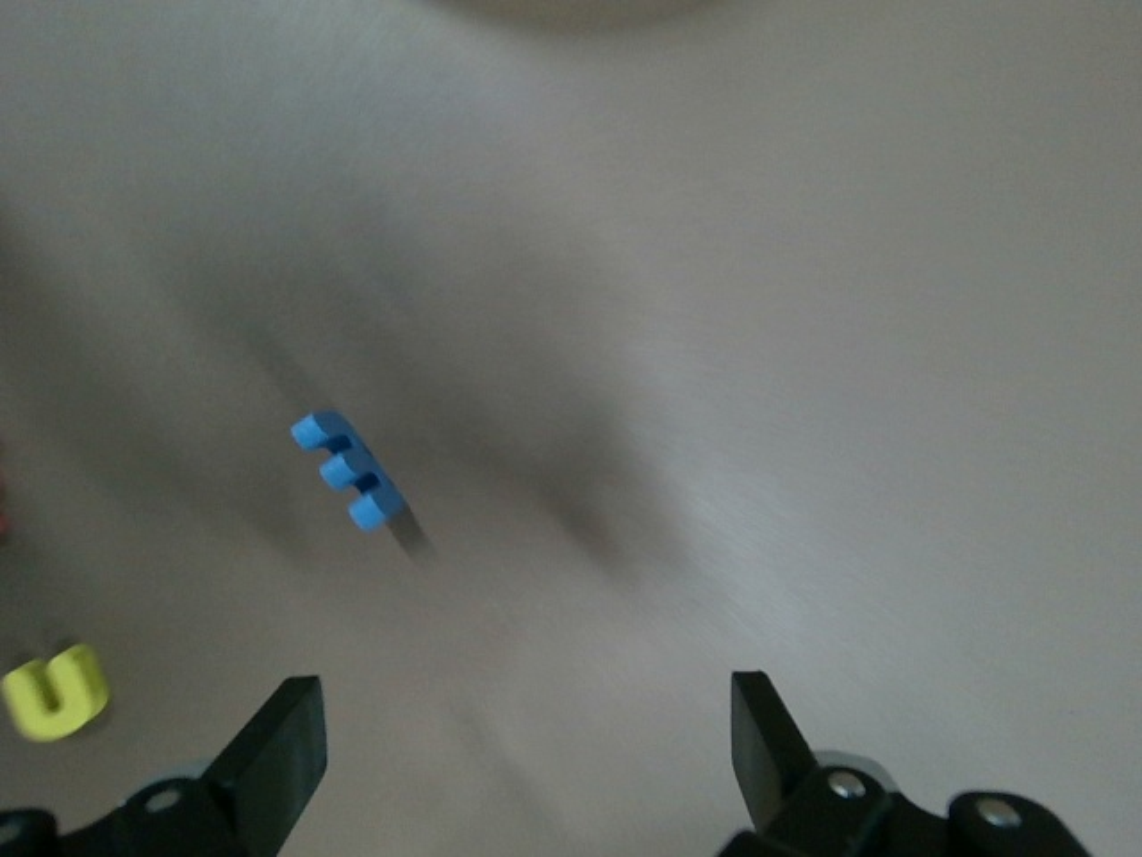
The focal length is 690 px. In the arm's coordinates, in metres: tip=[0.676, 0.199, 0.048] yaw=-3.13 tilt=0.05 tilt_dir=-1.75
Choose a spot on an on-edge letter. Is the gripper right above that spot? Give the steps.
On-edge letter: pixel (352, 475)
Going straight down, the gripper lands at: (537, 612)
Offset right in the picture ≈ -0.049 m
Offset up in the picture ≈ 0.047 m
Picture right, in the arm's axes = (cos(yaw), sin(yaw)) = (cos(-3.13), sin(-3.13)) = (-1.000, -0.012)
Picture up, in the arm's axes = (-sin(yaw), cos(yaw)) = (0.012, -1.000)
Move = offset right × picture right + offset up × picture up = -0.049 × (-1.000, -0.012) + 0.047 × (0.012, -1.000) = (0.050, -0.046) m
New position = tip + move = (0.676, 0.199) + (0.050, -0.046) = (0.726, 0.153) m
Distance to move = √(0.050² + (-0.046)²) = 0.068 m
Lined up (within 0.02 m)? 0.068 ≥ 0.02, so no
